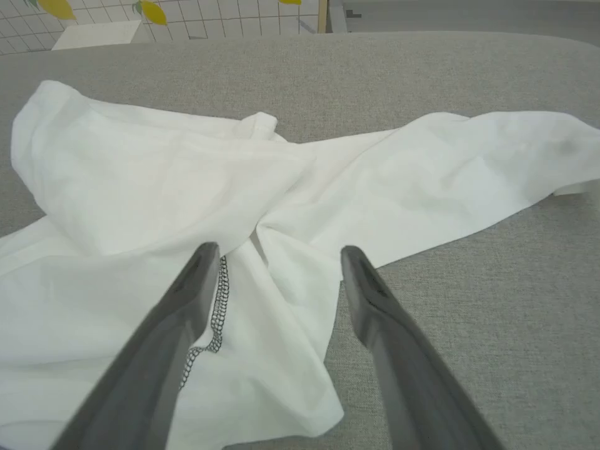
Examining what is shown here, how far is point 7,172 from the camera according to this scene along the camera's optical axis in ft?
0.727

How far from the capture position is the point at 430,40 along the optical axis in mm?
324

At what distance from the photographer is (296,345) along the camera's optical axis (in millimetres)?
163

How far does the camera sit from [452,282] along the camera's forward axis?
0.201 m

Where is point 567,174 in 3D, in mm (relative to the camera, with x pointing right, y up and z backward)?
(176, 34, -215)

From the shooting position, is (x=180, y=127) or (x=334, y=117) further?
(x=334, y=117)

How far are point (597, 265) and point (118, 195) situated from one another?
1.023 feet

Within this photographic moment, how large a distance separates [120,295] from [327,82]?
0.799ft

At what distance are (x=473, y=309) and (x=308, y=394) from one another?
11.2 centimetres

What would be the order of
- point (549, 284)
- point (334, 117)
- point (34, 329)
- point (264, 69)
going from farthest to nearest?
point (264, 69), point (334, 117), point (549, 284), point (34, 329)

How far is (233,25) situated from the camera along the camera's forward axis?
0.756 metres

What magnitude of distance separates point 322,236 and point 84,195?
154 millimetres

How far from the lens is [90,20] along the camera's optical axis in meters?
0.731

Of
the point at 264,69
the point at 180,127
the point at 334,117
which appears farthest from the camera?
the point at 264,69

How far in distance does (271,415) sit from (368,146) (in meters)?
0.190

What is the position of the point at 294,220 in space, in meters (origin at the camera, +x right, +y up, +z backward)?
(-0.003, 0.003, -0.200)

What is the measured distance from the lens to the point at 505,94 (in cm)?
28.6

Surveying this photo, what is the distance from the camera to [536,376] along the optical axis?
18.0 centimetres

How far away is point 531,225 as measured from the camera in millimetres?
222

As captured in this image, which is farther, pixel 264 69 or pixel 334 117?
pixel 264 69

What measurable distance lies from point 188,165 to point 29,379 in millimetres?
157

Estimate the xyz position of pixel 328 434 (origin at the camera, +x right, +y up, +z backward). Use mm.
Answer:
(15, -110, -162)
